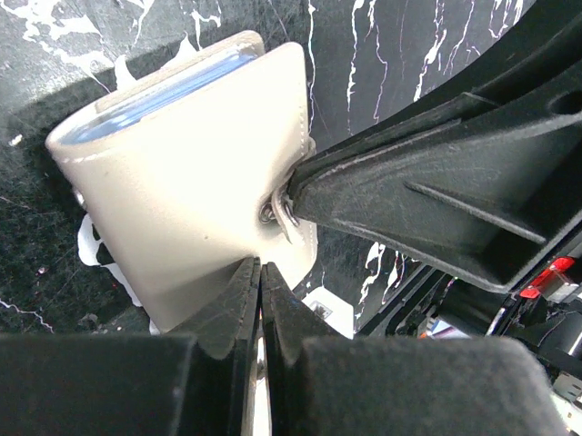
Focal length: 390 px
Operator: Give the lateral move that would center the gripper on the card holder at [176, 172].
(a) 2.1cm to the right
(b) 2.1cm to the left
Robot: (b) 2.1cm to the left
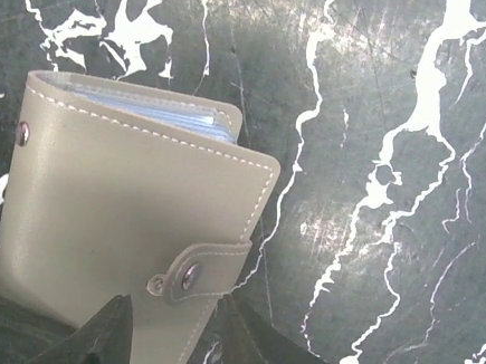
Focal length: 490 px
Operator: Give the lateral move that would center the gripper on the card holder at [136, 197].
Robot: 1.1cm to the left
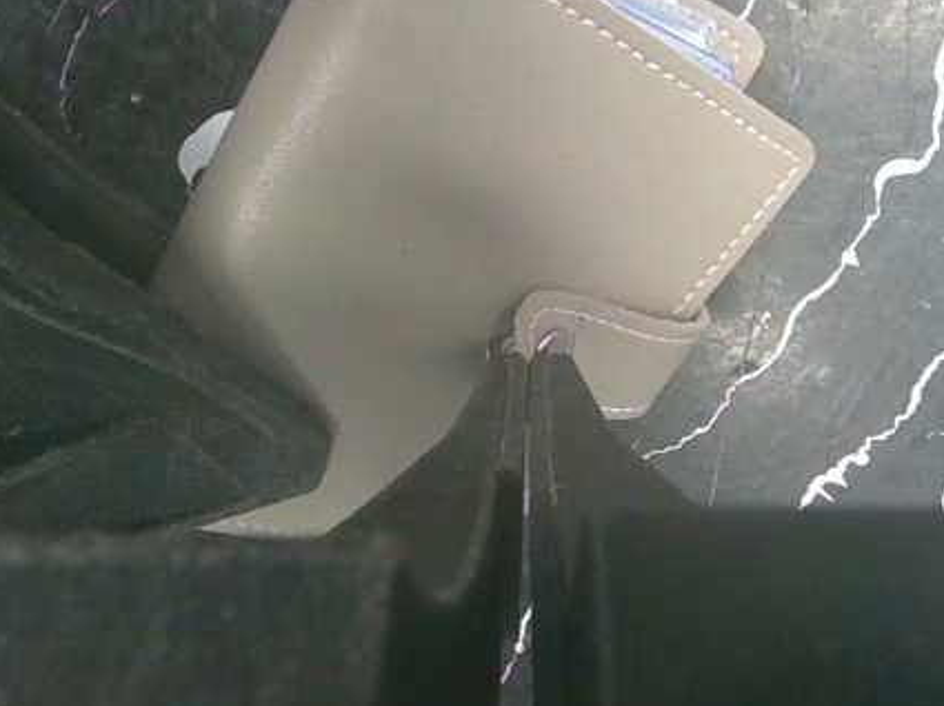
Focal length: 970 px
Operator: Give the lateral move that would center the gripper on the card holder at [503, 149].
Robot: 0.3cm to the left
